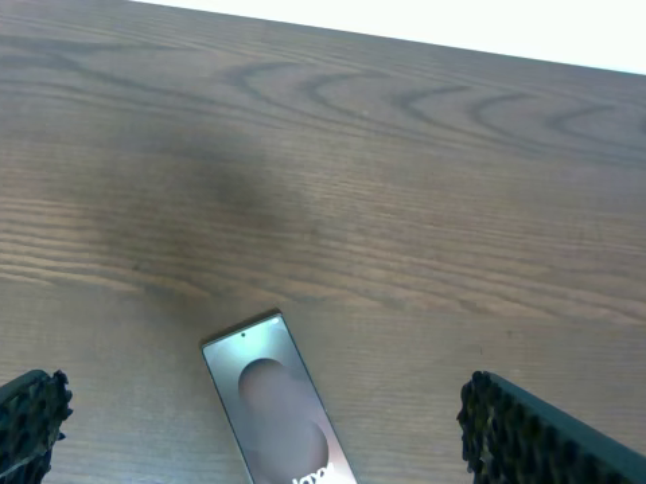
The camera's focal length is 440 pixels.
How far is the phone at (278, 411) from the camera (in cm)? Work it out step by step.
Real size ≈ 7.4 cm
Edges: (232, 432), (316, 395)
Size in the image = √((316 − 232)² + (432 − 395)²) = 92 px
Depth = focal length × real size / size in the image = 440 × 7.4 / 92 = 35.4 cm
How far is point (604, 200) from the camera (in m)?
0.501
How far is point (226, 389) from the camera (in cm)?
35.7
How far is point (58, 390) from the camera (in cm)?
10.0
